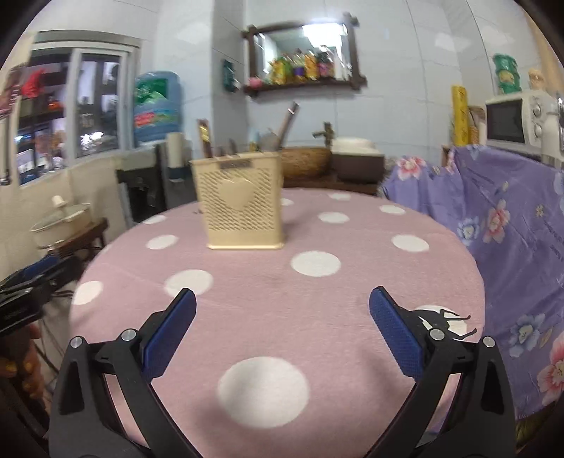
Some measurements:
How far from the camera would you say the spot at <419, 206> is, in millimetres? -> Approximately 720 millimeters
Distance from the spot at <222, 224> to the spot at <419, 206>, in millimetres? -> Approximately 736 millimeters
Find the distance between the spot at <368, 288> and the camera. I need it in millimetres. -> Approximately 244 millimeters
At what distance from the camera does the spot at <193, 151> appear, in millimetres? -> Approximately 1089 millimeters
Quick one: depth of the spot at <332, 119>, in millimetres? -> Approximately 1179 millimeters
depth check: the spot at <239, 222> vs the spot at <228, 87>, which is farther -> The spot at <228, 87>
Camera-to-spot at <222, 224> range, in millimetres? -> Approximately 352 millimeters
